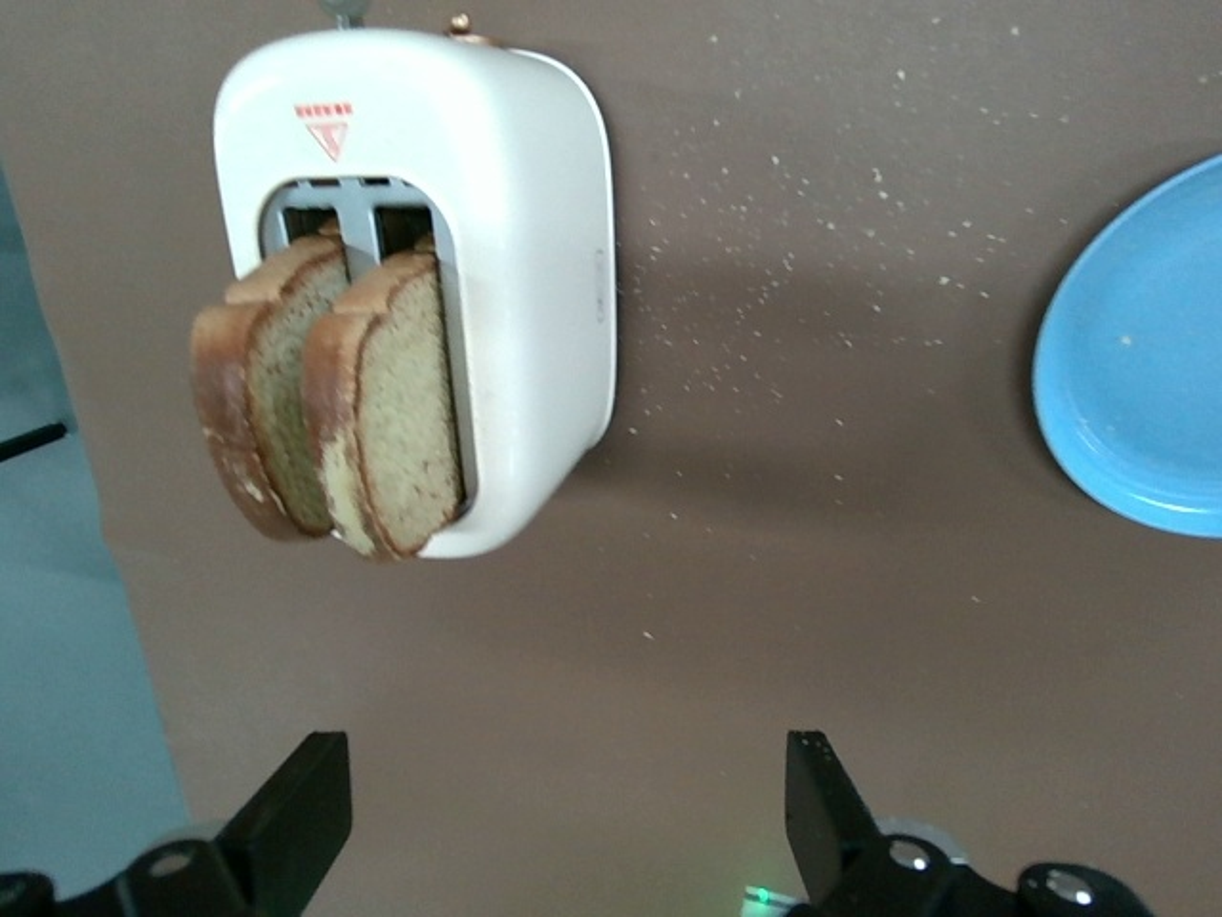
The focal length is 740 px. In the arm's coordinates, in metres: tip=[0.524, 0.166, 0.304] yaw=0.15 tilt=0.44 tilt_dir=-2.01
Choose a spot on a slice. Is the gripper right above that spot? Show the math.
Slice: pixel (249, 339)
Going straight down, the gripper lands at: (731, 346)
Error right in the picture ≈ -0.140 m
Error up in the picture ≈ 0.061 m
Picture right, in the arm's axes = (cos(yaw), sin(yaw)) = (cos(0.15), sin(0.15)) = (0.989, 0.149)
Picture up, in the arm's axes = (-sin(yaw), cos(yaw)) = (-0.149, 0.989)
Move = error right × picture right + error up × picture up = -0.140 × (0.989, 0.149) + 0.061 × (-0.149, 0.989) = (-0.148, 0.039) m
Target = tip + move = (0.524, 0.166) + (-0.148, 0.039) = (0.376, 0.205) m
Length of the move = √((-0.148)² + 0.039²) = 0.153 m
Lined up (within 0.02 m)? 0.153 ≥ 0.02, so no
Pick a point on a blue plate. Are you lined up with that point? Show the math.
Blue plate: pixel (1131, 335)
Going straight down, the gripper lands at: (731, 346)
Error right in the picture ≈ 0.205 m
Error up in the picture ≈ 0.021 m
Picture right, in the arm's axes = (cos(yaw), sin(yaw)) = (cos(0.15), sin(0.15)) = (0.989, 0.149)
Picture up, in the arm's axes = (-sin(yaw), cos(yaw)) = (-0.149, 0.989)
Move = error right × picture right + error up × picture up = 0.205 × (0.989, 0.149) + 0.021 × (-0.149, 0.989) = (0.200, 0.051) m
Target = tip + move = (0.524, 0.166) + (0.200, 0.051) = (0.724, 0.217) m
Length of the move = √(0.200² + 0.051²) = 0.206 m
Lined up (within 0.02 m)? 0.206 ≥ 0.02, so no
